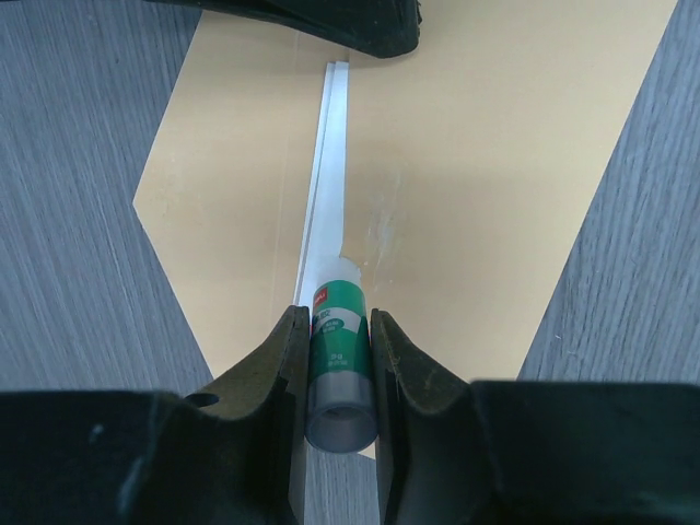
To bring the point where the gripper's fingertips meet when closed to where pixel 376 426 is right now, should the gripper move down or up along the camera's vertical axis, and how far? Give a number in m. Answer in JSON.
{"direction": "down", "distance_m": 0.023}

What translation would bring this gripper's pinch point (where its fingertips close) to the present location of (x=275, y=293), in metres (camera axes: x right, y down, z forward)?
(-0.030, -0.005, 0.042)

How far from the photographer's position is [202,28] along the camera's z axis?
0.155 m

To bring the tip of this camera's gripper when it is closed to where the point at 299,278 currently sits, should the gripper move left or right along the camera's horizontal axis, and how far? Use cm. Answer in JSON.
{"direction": "left", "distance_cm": 1.9}

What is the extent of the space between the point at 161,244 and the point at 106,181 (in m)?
0.045

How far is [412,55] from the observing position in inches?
5.42

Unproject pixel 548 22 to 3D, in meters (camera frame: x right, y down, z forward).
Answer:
(0.058, -0.071, 0.124)

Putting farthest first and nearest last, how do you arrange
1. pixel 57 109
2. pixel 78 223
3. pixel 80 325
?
pixel 80 325 > pixel 78 223 > pixel 57 109

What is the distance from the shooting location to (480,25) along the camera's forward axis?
129mm

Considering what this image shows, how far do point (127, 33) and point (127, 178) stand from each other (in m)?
0.060

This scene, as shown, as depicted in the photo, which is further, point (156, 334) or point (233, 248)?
point (156, 334)

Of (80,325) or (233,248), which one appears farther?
(80,325)

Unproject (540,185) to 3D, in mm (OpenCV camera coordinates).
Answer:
(63, -26, 142)

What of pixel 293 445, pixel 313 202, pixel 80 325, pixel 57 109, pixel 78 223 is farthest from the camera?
pixel 80 325

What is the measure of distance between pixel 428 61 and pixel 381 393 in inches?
4.07

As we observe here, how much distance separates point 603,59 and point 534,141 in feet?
0.093

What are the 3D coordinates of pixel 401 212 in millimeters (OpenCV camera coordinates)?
(19, -19, 159)

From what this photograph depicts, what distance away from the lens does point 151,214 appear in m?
0.177

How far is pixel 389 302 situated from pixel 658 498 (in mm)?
147

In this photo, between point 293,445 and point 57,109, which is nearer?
point 293,445

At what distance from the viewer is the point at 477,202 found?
0.151 metres

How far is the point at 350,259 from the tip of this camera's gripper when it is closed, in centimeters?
3.2

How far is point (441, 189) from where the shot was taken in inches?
5.99

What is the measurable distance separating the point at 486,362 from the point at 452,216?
0.064 meters

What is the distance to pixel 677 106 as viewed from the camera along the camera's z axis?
4.88 inches

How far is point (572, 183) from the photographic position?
13.9 centimetres

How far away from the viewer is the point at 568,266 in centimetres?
15.1
